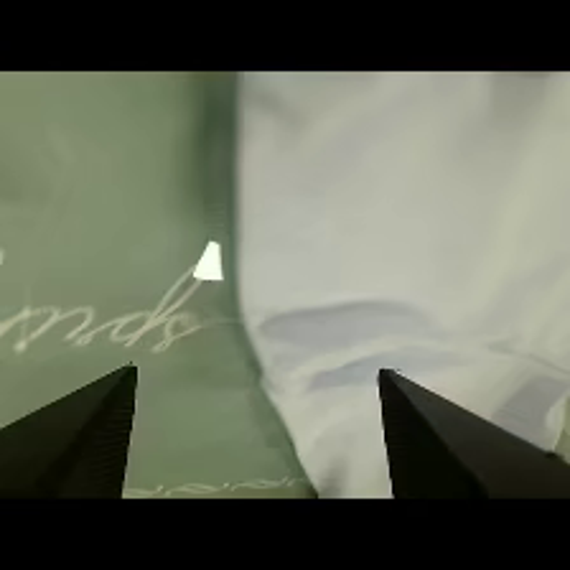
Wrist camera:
Checking the point at (232, 189) against the point at (421, 324), the one with less depth is the point at (232, 189).
Measured from the camera, the closer of the point at (176, 324) and the point at (21, 296) is the point at (21, 296).
The straight-line distance between the point at (21, 296) and the point at (263, 477) is 0.183 m.
From the lens, the point at (131, 220) is about 0.196 m away.
From where the picture was taken, the point at (263, 477) is about 0.333 m away.
The point at (115, 212) is at a depth of 0.193 m.
